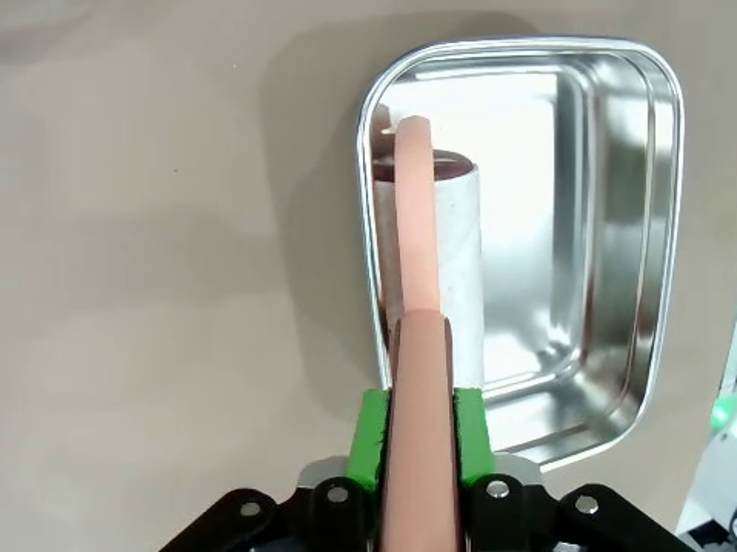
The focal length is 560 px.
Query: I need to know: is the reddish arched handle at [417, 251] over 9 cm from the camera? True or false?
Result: True.
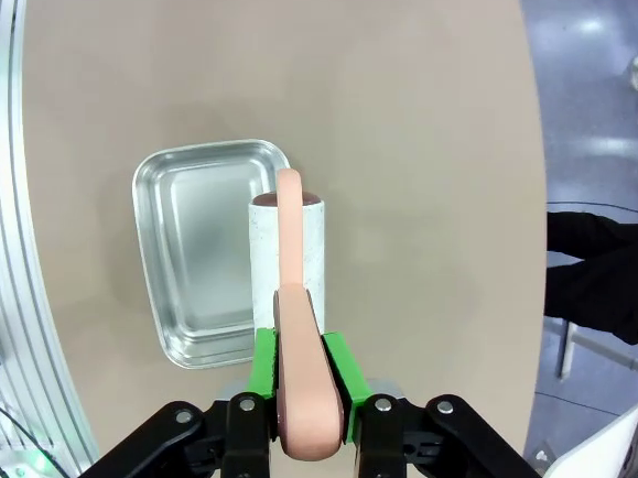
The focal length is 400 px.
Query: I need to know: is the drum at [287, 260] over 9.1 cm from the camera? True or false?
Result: True.
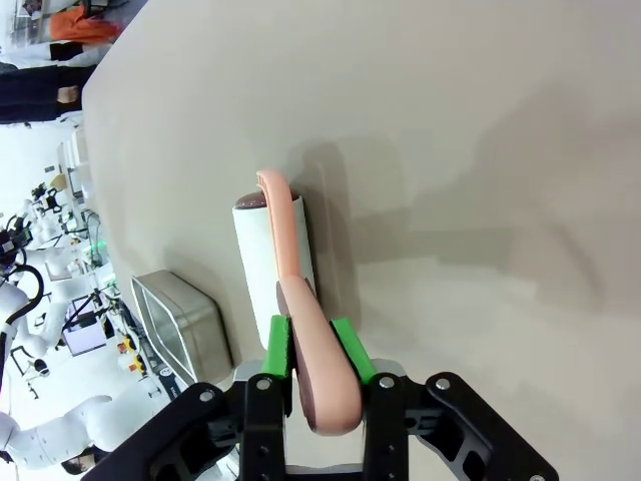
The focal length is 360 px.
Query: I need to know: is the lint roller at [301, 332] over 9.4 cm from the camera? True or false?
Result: True.
